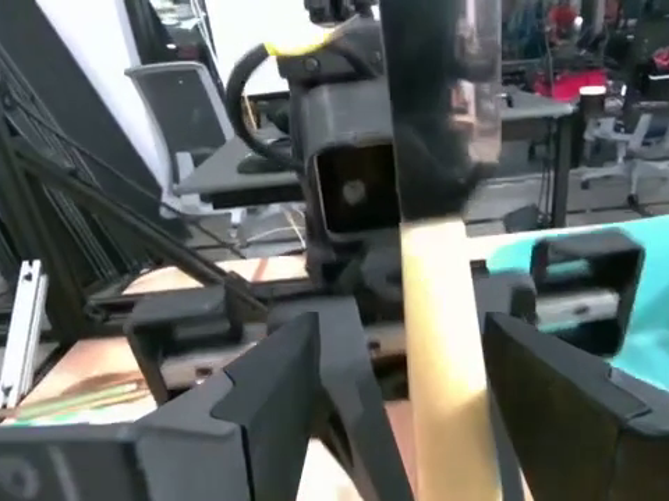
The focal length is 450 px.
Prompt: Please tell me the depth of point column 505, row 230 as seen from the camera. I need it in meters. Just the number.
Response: 2.657

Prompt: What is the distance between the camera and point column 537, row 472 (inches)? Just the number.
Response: 3.1

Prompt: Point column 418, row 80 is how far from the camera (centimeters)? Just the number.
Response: 9.6

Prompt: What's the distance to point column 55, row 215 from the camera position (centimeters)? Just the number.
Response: 51.3

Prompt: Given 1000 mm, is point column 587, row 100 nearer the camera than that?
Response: no

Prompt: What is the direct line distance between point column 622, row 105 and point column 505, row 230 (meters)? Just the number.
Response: 0.968

